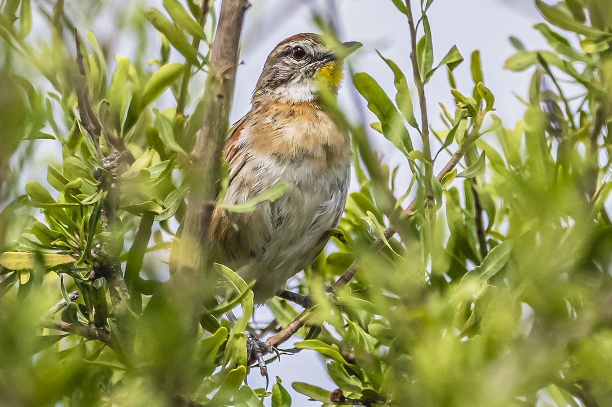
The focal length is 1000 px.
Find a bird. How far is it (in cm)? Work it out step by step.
Location: (288, 161)
Opposite edges: (254, 300), (316, 34)
Size in the image = √((316 - 254)² + (300 - 34)²) = 273 px
Physical size ≈ 9.5 cm
Distance = focal length · physical size / size in the image = 1000 · 9.5 / 273 = 34.8 cm
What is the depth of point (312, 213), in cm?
34.0
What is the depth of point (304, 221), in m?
0.34
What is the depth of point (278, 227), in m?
0.34
